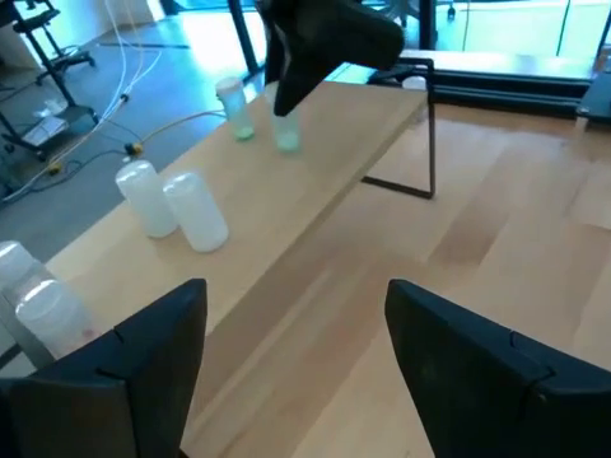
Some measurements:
**Sanity check: how long is the white bottle located at [191, 199] really?
A) 4.9 inches
B) 9.7 inches
C) 2.5 inches**
C

**How much jaw opening does the white bottle located at [191, 199] require?
A) 0.7 inches
B) 1.2 inches**
B

**Looking at this photo, what's the depth of the white bottle located at [191, 199]?
A) 1.8 inches
B) 3.4 inches
C) 6.3 inches
D) 11.9 inches**
D

